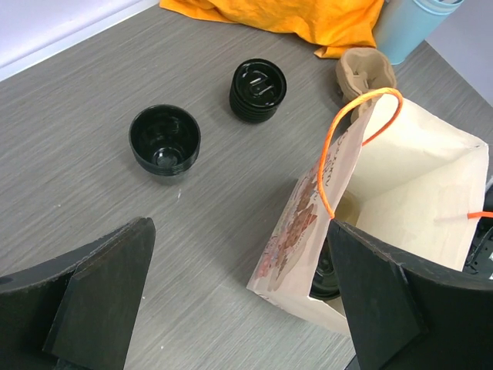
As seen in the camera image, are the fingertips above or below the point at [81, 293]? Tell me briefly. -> In the camera image, the fingertips are above the point at [81, 293].
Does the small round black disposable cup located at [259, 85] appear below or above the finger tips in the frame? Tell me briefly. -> The small round black disposable cup located at [259, 85] appears above the finger tips in the frame.
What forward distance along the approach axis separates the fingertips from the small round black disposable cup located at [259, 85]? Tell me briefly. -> Roughly 370 mm ahead of the tips.
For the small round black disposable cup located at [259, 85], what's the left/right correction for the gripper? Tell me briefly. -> It's 27 mm right.
